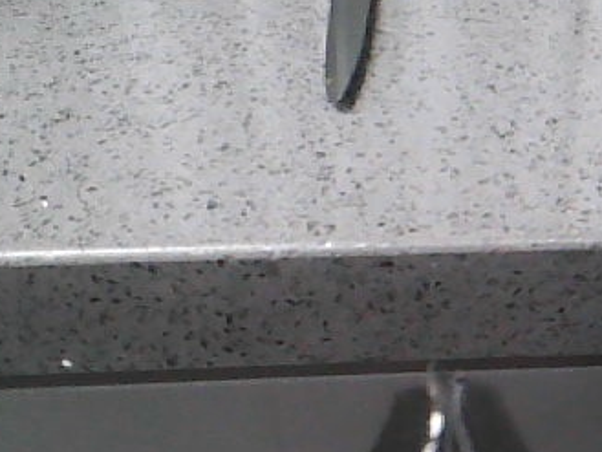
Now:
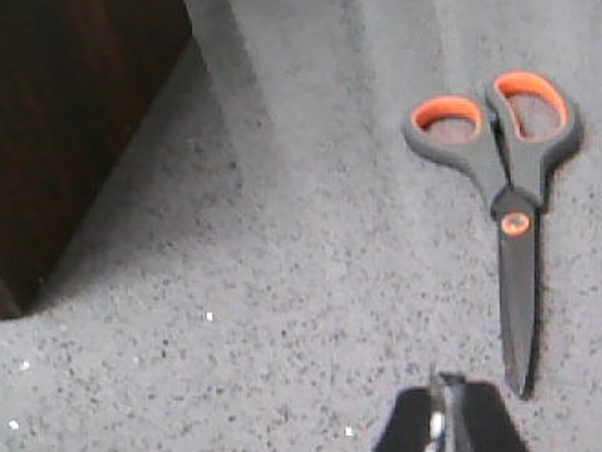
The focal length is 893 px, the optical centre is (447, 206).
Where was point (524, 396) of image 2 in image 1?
[342, 108]
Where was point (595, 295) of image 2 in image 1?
[431, 38]
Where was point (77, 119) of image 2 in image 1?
out of view
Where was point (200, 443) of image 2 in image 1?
out of view
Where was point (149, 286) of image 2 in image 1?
out of view
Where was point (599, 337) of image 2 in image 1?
[430, 69]
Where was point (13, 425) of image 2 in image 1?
out of view
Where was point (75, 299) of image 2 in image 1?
out of view
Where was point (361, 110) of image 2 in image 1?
out of view
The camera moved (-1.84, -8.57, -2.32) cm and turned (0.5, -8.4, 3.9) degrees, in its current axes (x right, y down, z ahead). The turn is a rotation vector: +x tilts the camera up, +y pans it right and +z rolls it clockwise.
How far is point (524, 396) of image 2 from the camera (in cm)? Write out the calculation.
Same point in image 1: (342, 108)
Lens distortion: small
With the camera's turn undone = (342, 108) rotated by (-0.5, 8.4, -3.9) degrees = (467, 119)
Disparity in y = 119 − 396 = -277 px
Pixels from centre = 119 − 206 = -87 px
Depth = (focal length × move down − pixels from centre × move ahead) / disparity = (893 × (-8.57) − (-87) × (-2.32)) / (-277) = (-7653.01 − 201.84) / (-277) = -7854.85 / (-277) = 28.4 cm
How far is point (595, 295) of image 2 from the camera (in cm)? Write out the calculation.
Same point in image 1: (431, 38)
Lens distortion: small
With the camera's turn undone = (431, 38) rotated by (-0.5, 8.4, -3.9) degrees = (551, 42)
Disparity in y = 42 − 295 = -253 px
Pixels from centre = 42 − 206 = -164 px
Depth = (focal length × move down − pixels from centre × move ahead) / disparity = (893 × (-8.57) − (-164) × (-2.32)) / (-253) = (-7653.01 − 380.48) / (-253) = -8033.49 / (-253) = 31.8 cm
